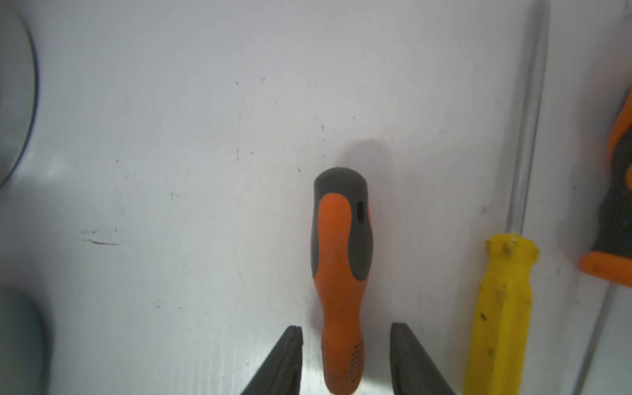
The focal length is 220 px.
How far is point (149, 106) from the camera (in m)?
0.134
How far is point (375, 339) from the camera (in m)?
0.103
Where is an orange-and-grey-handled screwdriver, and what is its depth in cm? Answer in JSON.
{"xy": [341, 225], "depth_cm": 8.3}
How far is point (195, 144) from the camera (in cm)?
12.6
